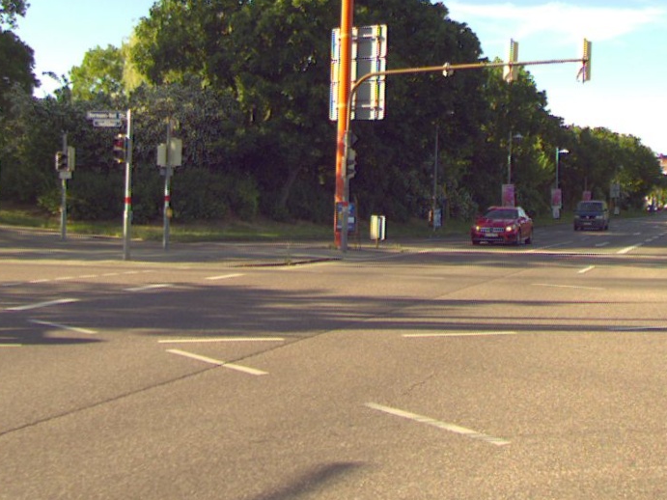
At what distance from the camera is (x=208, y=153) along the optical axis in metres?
41.2

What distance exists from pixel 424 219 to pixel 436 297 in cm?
4012

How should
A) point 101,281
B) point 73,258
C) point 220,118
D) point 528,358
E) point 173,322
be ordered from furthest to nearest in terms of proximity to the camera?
point 220,118
point 73,258
point 101,281
point 173,322
point 528,358

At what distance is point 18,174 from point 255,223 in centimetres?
1031

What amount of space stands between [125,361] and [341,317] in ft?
14.0

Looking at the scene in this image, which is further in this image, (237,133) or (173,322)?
(237,133)

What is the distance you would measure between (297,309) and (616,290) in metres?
7.00

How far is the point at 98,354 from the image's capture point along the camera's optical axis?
8.98 meters

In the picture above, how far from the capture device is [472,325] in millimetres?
12045

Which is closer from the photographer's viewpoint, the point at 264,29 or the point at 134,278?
the point at 134,278

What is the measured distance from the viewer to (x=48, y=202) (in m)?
38.7

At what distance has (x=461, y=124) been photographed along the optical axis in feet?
173

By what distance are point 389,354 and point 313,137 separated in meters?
31.9

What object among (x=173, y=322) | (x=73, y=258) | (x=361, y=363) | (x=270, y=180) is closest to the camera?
(x=361, y=363)

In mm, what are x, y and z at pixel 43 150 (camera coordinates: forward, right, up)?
(39585, -12290, 4053)

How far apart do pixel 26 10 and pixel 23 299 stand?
3030cm

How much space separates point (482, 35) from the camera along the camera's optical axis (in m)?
48.7

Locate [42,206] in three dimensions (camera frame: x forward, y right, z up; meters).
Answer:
(39.41, -12.26, 1.78)

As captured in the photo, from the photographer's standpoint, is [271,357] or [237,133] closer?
[271,357]

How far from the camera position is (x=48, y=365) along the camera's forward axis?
27.2ft

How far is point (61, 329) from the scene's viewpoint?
10.8 metres

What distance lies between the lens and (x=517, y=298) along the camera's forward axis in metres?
15.5

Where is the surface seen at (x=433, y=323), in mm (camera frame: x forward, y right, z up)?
(11920, 1201, -862)
